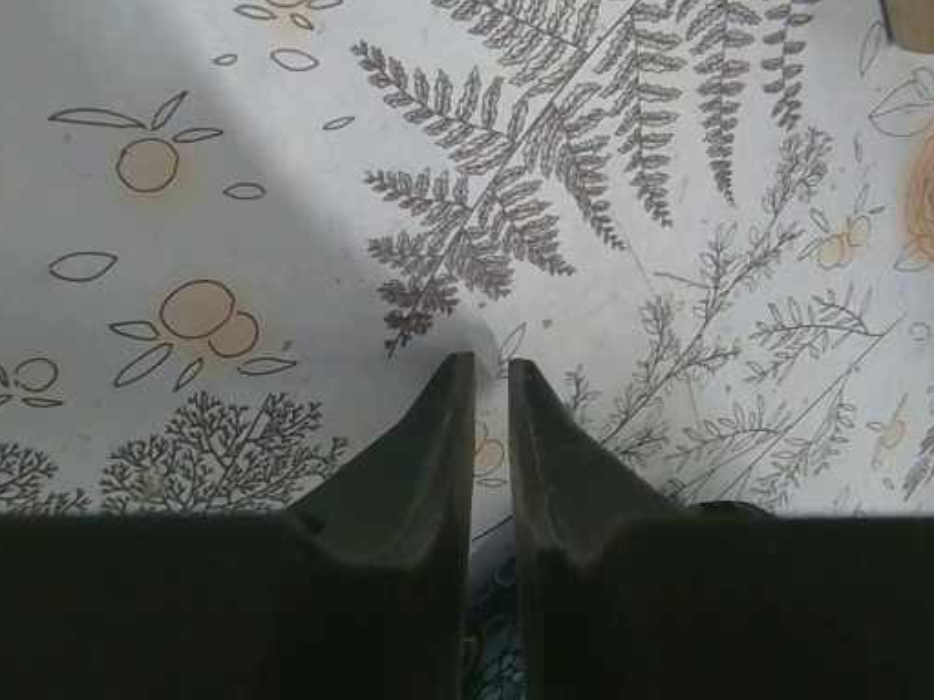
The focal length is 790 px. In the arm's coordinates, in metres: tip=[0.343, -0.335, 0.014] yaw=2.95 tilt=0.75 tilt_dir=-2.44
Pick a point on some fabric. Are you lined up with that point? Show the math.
Fabric: at (240, 114)
Spot straight below the gripper: (478, 357)
Error right in the picture ≈ -0.041 m
Error up in the picture ≈ 0.049 m
Picture right, in the arm's axes = (cos(yaw), sin(yaw)) = (cos(2.95), sin(2.95)) = (-0.982, 0.190)
Picture up, in the arm's axes = (-sin(yaw), cos(yaw)) = (-0.190, -0.982)
Move = error right × picture right + error up × picture up = -0.041 × (-0.982, 0.190) + 0.049 × (-0.190, -0.982) = (0.031, -0.056) m
New position = tip + move = (0.343, -0.335) + (0.031, -0.056) = (0.374, -0.391) m
Distance to move = √(0.031² + (-0.056)²) = 0.064 m
Lined up (within 0.02 m)? 0.064 ≥ 0.02, so no
